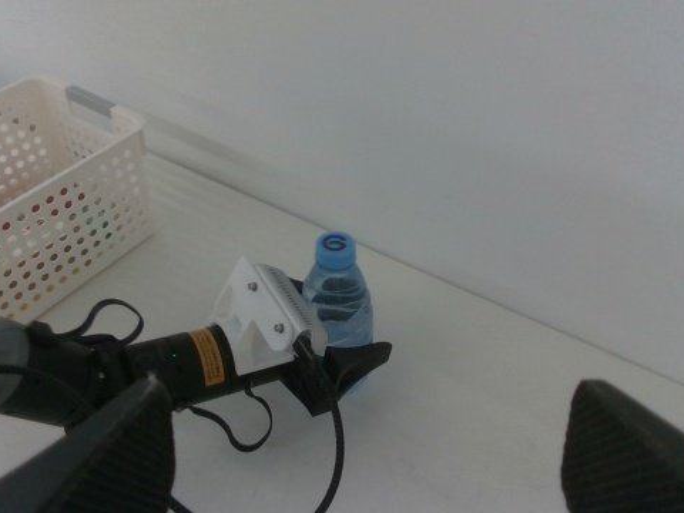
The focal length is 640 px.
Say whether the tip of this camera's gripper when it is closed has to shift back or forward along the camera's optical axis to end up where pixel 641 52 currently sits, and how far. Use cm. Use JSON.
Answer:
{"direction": "forward", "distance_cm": 32.3}

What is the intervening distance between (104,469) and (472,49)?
1.582ft

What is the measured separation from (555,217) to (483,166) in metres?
0.077

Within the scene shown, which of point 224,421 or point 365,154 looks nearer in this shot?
point 224,421

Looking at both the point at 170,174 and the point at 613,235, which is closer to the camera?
the point at 613,235

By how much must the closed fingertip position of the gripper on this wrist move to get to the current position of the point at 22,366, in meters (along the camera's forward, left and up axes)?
(0.261, 0.194, -0.034)

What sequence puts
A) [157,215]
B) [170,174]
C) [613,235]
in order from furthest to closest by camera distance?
1. [170,174]
2. [157,215]
3. [613,235]

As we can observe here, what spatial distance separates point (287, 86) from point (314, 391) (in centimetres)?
32.0

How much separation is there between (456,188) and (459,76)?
117 millimetres

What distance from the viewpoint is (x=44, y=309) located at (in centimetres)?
64.6

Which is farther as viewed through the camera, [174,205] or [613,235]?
[174,205]

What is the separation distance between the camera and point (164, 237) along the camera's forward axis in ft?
2.397

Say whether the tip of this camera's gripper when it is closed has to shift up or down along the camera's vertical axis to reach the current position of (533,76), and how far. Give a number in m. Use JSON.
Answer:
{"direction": "up", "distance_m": 0.169}

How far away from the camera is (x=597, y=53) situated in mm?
459

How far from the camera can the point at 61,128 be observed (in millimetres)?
743

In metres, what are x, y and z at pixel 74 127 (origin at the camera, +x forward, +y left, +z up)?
(0.724, 0.300, 0.145)

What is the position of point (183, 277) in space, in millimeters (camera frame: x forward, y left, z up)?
(688, 170, -22)

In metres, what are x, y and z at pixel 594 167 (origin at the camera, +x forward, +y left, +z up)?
(0.519, -0.202, 0.071)

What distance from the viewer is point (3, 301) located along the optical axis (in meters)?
0.594

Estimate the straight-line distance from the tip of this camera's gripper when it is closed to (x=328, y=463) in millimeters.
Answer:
448

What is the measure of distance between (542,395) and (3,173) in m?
0.625

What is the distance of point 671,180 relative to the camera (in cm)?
49.0

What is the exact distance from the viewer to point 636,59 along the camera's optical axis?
0.448 meters

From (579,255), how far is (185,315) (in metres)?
0.383

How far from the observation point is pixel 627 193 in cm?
51.8

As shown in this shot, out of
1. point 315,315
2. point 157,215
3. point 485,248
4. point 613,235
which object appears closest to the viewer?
point 315,315

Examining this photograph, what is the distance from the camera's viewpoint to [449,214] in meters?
0.639
